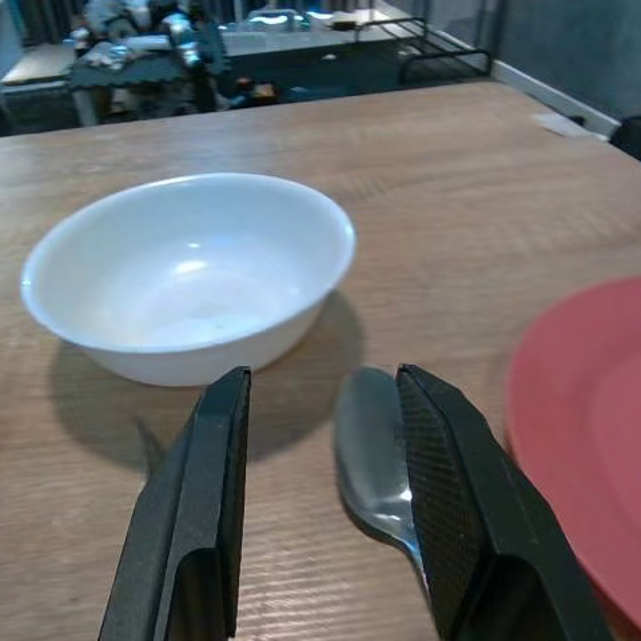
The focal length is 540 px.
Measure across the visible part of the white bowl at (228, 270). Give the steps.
True span ~ 13.7 cm
Edge pixels: (36, 318), (354, 239)
Apparent span = sqrt((354 - 36)**2 + (318 - 239)**2) = 328 px
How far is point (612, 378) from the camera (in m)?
0.228
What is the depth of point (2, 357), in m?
0.282
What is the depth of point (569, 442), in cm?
19.8
